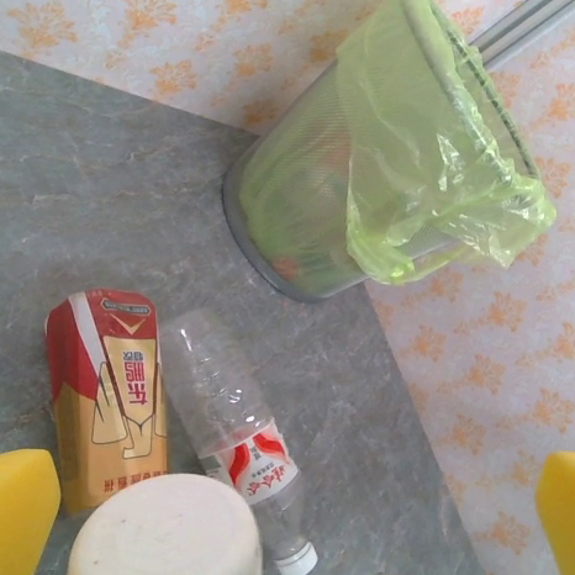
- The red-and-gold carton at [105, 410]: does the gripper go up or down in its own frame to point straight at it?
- down
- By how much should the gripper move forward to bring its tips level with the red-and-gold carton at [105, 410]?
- 16.5 cm
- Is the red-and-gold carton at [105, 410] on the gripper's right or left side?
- left
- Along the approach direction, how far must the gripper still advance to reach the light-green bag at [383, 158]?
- 36.6 cm
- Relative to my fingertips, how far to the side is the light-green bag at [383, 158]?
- right 7.5 cm
